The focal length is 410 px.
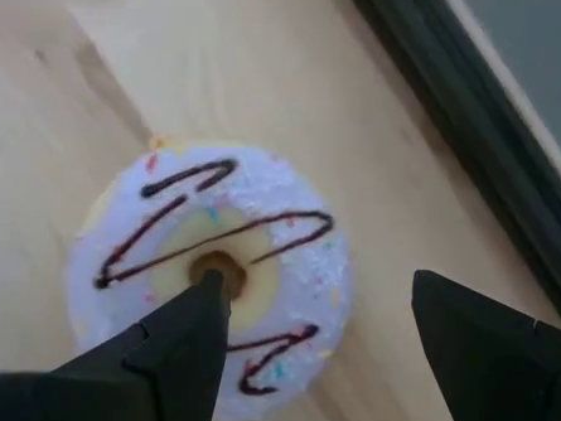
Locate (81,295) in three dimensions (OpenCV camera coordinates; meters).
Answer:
(-0.052, 0.022, 0.107)

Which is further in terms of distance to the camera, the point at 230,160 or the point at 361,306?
the point at 361,306

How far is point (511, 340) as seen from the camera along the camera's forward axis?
0.221 ft

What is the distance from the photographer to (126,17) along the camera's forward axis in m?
0.143

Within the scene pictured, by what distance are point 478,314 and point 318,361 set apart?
57 millimetres

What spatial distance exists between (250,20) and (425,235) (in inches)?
4.06

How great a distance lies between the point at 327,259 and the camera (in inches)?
4.94

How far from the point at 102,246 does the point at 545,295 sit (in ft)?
0.539

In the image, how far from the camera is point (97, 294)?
0.108 metres

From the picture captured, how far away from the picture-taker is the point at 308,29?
0.155 m

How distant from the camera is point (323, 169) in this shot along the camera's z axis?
15.0 centimetres

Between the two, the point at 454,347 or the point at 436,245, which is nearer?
the point at 454,347

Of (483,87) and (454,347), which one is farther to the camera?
(483,87)

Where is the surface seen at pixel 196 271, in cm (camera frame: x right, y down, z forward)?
(-2.5, 1.8, 12.0)

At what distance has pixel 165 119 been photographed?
14.1 centimetres

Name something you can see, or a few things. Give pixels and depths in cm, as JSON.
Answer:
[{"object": "white-lilac sprinkled donut", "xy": [175, 228], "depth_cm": 11.7}]

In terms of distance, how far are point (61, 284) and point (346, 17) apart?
140mm

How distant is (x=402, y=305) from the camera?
0.150 metres
